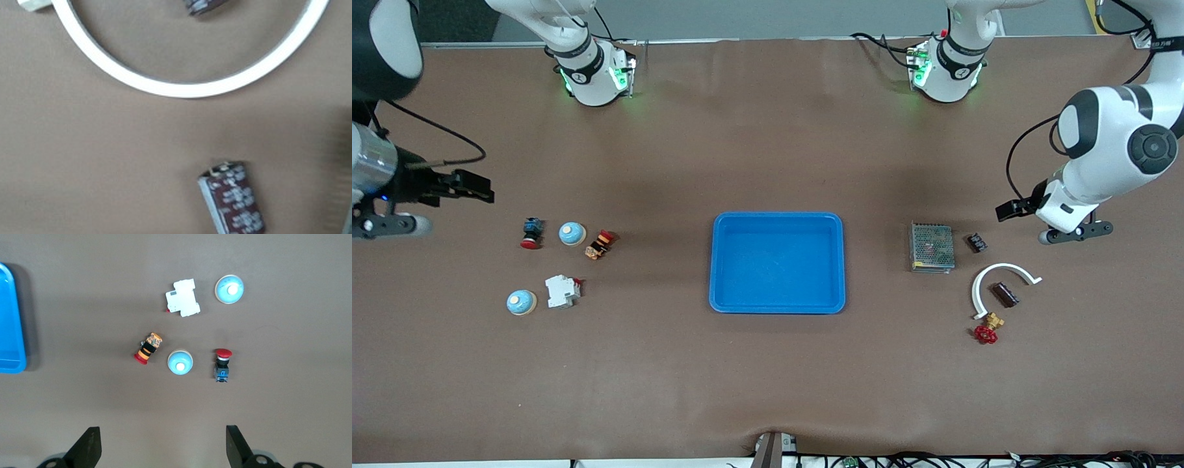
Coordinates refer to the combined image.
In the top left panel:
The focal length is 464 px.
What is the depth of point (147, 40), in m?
0.278
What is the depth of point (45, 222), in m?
0.312
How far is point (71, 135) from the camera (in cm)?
29.5
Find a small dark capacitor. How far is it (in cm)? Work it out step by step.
Position in the image: (234, 203)
Edge pixels: (209, 212), (255, 197)
Apparent size = √((255 - 209)² + (212 - 197)²) = 48 px
Actual size ≈ 2.9 cm
Distance = focal length × actual size / apparent size = 464 × 2.9 / 48 = 28.0 cm
